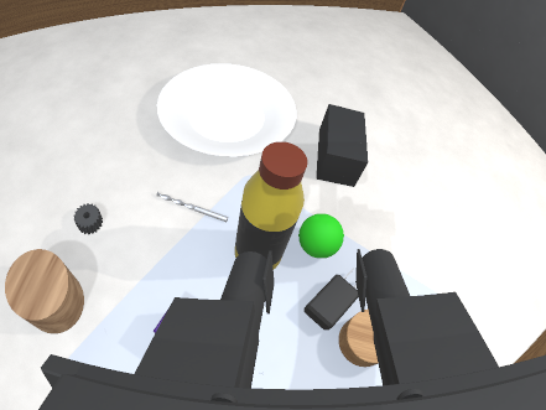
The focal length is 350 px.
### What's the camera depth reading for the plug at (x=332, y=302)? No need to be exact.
29 centimeters

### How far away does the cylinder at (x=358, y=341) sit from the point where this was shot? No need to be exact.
27 centimeters

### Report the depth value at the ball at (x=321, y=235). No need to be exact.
31 centimeters

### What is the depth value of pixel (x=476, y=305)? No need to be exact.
33 centimeters

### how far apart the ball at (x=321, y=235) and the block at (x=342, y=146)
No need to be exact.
11 centimeters

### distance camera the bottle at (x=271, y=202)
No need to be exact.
23 centimeters

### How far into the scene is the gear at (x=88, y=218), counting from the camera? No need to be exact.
30 centimeters

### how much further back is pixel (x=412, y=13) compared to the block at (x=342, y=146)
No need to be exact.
37 centimeters

